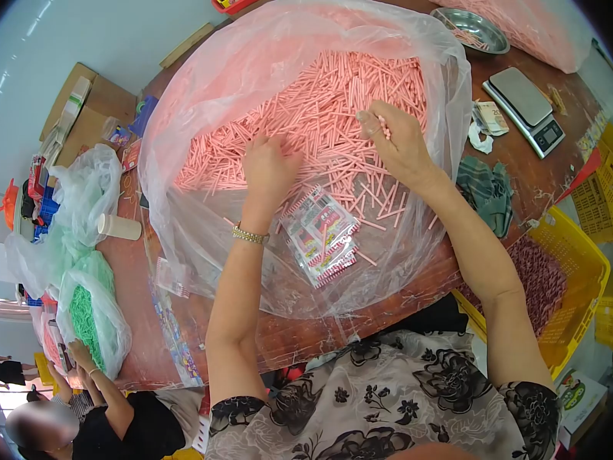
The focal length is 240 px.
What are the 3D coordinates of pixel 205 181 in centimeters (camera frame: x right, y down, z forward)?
(-22.3, -10.9, 47.8)

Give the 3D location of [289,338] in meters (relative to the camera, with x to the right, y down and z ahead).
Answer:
(-0.029, 0.191, 0.382)

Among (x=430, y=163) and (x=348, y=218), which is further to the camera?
(x=348, y=218)

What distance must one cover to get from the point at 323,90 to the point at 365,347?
17.82 inches

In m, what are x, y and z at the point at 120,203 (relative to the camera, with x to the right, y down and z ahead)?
(-0.648, -0.096, 0.626)

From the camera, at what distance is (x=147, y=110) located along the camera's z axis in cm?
59.6

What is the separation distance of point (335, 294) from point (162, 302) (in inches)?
16.94

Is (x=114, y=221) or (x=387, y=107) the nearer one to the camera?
(x=387, y=107)

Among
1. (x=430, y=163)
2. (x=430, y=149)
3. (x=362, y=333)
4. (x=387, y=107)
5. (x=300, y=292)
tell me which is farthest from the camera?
(x=300, y=292)

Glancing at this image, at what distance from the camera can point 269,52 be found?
0.958 ft

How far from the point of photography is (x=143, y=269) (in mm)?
533

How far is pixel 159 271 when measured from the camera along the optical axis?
18.81 inches

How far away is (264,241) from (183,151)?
0.228 metres

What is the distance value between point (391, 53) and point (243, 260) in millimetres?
397

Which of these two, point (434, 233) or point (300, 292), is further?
point (300, 292)

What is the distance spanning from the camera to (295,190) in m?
0.416

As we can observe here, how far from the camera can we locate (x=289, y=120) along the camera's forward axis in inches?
16.22

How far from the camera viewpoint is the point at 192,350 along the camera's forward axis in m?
0.441

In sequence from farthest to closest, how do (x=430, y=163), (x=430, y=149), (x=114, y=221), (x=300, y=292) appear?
(x=114, y=221)
(x=300, y=292)
(x=430, y=149)
(x=430, y=163)

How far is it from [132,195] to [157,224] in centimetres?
40.3

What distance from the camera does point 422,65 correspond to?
273mm

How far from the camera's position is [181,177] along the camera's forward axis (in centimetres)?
49.5

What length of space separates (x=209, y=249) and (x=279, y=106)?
0.316 metres
